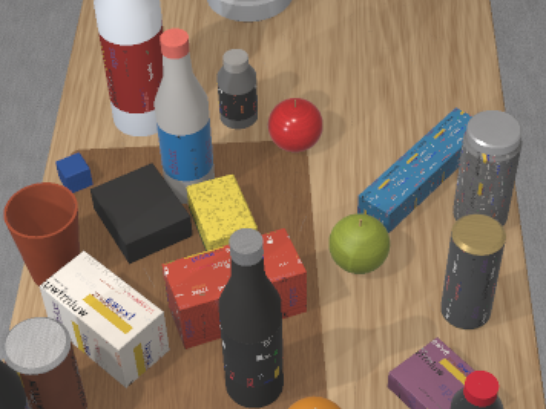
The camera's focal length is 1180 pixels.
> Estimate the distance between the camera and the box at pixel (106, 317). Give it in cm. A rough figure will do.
119 centimeters
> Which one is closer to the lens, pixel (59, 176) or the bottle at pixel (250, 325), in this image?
The bottle at pixel (250, 325)
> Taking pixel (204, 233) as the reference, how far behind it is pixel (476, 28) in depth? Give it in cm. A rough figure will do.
27 centimeters
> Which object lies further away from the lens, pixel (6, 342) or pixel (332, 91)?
Pixel (332, 91)
